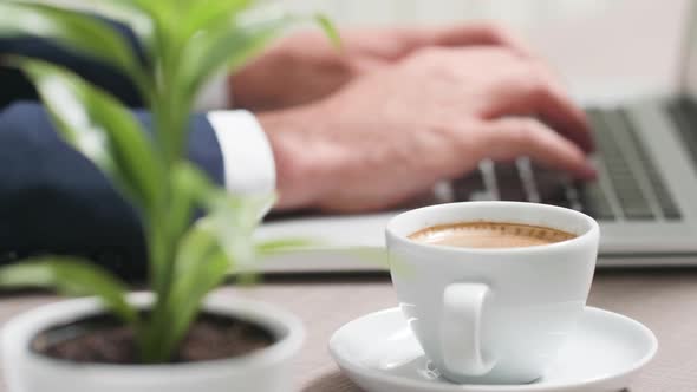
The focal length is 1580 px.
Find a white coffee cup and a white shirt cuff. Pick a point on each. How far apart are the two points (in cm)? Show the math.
White coffee cup: pixel (493, 289), depth ≈ 66.2 cm
White shirt cuff: pixel (243, 152), depth ≈ 89.3 cm
Gap in the image plane ≈ 13.6 cm
Depth gap = 89.3 - 66.2 = 23.1 cm
Distance = sqrt(gap in the image plane^2 + depth gap^2) = sqrt(13.6^2 + 23.1^2) = 26.8 cm
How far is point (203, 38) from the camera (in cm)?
58.5
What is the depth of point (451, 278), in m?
0.662
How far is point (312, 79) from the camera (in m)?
1.158
